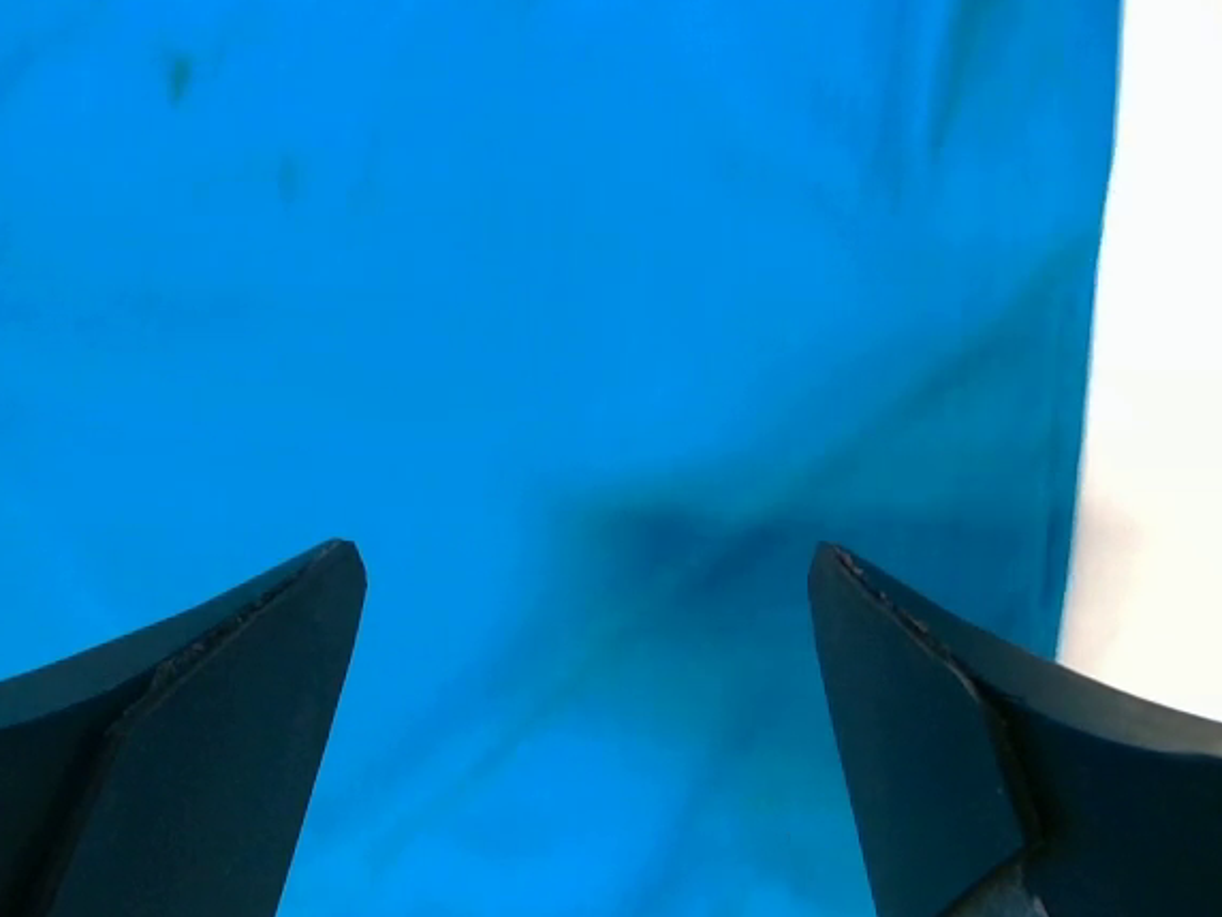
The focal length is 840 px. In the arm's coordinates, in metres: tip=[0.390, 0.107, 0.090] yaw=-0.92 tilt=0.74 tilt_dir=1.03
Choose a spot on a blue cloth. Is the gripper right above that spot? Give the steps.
Blue cloth: pixel (584, 278)
Where the gripper would land: (690, 475)
Offset right in the image ≈ -0.030 m
Offset up in the image ≈ 0.050 m
Image right, in the arm's axes = (cos(yaw), sin(yaw)) = (cos(-0.92), sin(-0.92)) = (0.606, -0.796)
Image up, in the arm's axes = (-sin(yaw), cos(yaw)) = (0.796, 0.606)
Move = offset right × image right + offset up × image up = -0.030 × (0.606, -0.796) + 0.050 × (0.796, 0.606) = (0.022, 0.054) m
Target = tip + move = (0.390, 0.107) + (0.022, 0.054) = (0.412, 0.161) m
Length of the move = √(0.022² + 0.054²) = 0.058 m
Lined up (within 0.02 m)? 0.058 ≥ 0.02, so no
